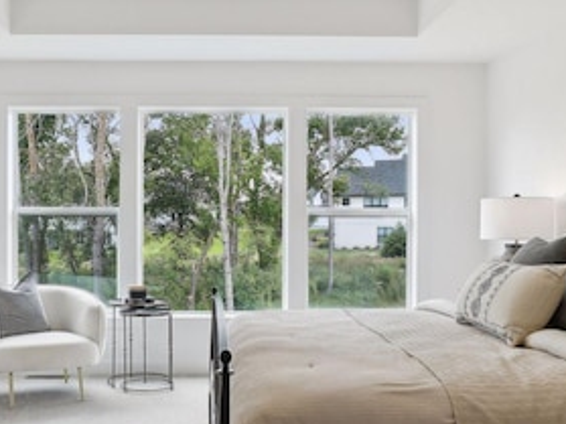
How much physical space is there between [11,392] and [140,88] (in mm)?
2391

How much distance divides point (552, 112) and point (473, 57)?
3.29 feet

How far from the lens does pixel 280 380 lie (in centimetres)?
211

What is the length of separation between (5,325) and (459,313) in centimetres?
283

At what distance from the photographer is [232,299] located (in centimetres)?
573

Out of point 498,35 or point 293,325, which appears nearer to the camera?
point 293,325

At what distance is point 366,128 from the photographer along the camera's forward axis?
5.80 m

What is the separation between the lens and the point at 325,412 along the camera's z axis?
1945 mm

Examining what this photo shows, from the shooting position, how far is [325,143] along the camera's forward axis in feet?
18.9

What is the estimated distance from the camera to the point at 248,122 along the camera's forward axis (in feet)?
18.7

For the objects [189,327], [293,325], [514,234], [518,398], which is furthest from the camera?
[189,327]

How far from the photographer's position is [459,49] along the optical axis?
5297 millimetres

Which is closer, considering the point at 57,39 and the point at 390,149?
the point at 57,39

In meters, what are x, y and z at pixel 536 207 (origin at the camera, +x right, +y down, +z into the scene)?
(1.44, -0.02, 4.47)

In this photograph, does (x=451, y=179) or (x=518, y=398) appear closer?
(x=518, y=398)

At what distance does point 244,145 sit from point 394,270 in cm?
150

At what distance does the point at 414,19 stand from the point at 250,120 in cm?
144

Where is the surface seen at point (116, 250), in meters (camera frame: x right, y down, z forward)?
(-1.26, 0.29, 5.53)

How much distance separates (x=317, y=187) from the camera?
5.75 meters

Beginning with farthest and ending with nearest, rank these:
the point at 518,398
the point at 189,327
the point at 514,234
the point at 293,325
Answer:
the point at 189,327 → the point at 514,234 → the point at 293,325 → the point at 518,398

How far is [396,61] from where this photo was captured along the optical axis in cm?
563

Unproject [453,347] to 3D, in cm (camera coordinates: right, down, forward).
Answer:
(58, 47, 261)

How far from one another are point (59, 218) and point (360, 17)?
8.56 ft
